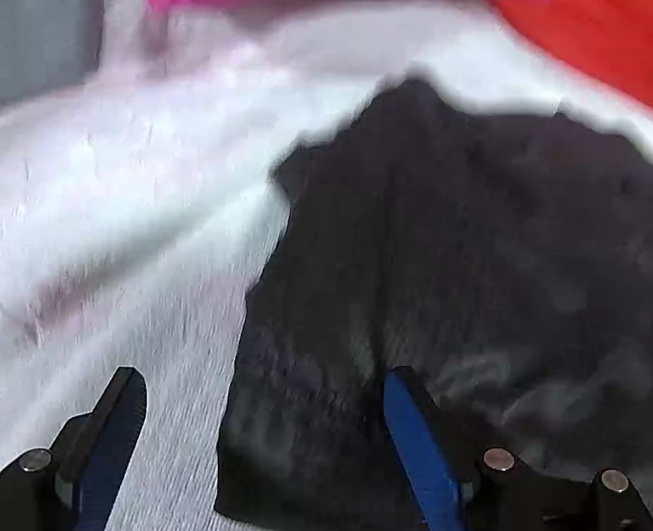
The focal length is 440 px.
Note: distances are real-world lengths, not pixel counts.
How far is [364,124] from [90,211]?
0.487 ft

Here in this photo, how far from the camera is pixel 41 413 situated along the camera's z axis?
132 mm

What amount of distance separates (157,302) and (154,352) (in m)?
0.024

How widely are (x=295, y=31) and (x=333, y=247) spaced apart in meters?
0.299

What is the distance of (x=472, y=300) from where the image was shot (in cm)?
14.4

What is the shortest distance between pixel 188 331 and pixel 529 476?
0.139 meters

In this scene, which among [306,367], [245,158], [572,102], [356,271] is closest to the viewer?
[306,367]

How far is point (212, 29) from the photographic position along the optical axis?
0.363 meters

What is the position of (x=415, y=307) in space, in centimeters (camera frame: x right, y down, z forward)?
(2.9, 1.4, 13.9)

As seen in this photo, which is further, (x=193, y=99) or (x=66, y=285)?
(x=193, y=99)

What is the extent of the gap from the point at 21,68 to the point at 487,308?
1.245 ft

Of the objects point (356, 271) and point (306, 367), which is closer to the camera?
point (306, 367)

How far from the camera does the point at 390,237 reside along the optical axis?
0.515 ft

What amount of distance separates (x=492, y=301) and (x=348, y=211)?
63 mm

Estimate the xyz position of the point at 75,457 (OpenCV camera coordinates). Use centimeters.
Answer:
(-4.7, 3.8, 6.8)

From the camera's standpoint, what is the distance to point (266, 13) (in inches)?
14.04

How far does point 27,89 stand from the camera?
0.909 feet

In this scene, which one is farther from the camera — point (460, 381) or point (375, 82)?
point (375, 82)

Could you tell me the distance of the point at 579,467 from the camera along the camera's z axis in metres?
0.113

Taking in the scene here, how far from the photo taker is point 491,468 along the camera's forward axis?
0.074 meters

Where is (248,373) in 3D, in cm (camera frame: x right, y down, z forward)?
(-2.2, 3.1, 12.1)

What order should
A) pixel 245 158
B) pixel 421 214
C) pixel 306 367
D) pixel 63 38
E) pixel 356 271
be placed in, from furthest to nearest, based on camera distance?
pixel 63 38, pixel 245 158, pixel 421 214, pixel 356 271, pixel 306 367

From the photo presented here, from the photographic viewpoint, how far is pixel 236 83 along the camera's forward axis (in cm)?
33.6
